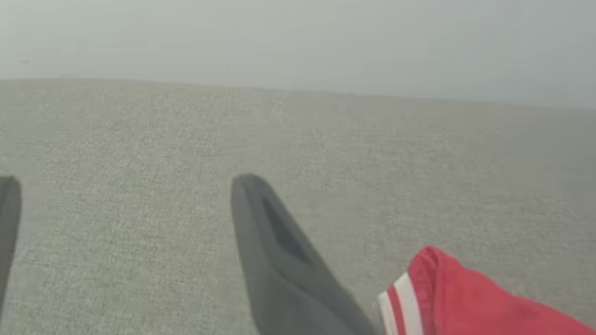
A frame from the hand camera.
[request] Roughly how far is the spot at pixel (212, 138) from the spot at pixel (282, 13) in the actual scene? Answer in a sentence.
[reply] It comes to 29.6 cm.
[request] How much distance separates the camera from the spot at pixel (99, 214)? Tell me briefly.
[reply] Maybe 30.4 cm.
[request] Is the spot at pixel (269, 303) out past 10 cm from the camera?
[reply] Nope
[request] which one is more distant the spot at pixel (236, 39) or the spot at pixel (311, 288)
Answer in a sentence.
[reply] The spot at pixel (236, 39) is more distant.
